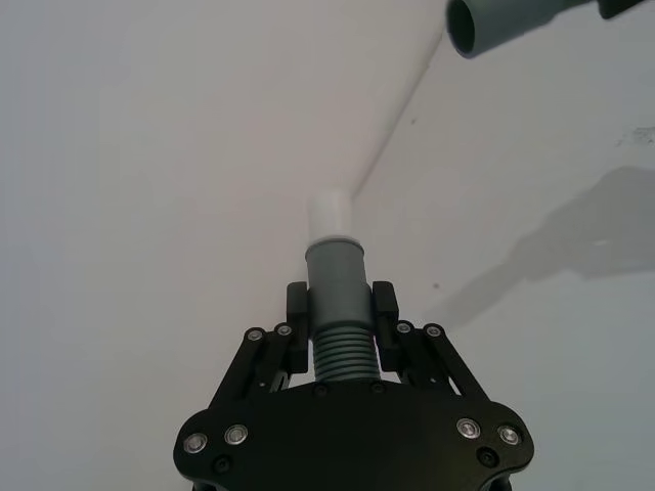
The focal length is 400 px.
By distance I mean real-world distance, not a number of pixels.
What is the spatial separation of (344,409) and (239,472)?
27mm

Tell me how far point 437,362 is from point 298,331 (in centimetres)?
4.9

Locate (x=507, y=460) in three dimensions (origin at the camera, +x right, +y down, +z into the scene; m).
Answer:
(0.038, 0.045, 0.085)

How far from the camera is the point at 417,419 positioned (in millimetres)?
96

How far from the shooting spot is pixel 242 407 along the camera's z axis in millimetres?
99

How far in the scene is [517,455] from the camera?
0.282 feet

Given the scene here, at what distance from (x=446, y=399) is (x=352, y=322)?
1.97 inches

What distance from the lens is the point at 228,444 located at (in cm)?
9.0

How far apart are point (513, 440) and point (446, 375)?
3.1 cm

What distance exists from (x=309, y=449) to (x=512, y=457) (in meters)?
0.044

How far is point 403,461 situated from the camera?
0.280 feet

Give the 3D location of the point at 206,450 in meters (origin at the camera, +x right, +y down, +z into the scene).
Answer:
(-0.027, 0.045, 0.088)

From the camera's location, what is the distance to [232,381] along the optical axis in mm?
119

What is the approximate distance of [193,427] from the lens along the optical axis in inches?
3.74

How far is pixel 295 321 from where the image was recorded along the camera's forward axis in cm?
14.9

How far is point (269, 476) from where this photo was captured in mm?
83

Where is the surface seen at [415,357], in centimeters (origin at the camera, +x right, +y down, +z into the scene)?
(2.8, 3.6, 13.0)

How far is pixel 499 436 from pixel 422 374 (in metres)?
0.033
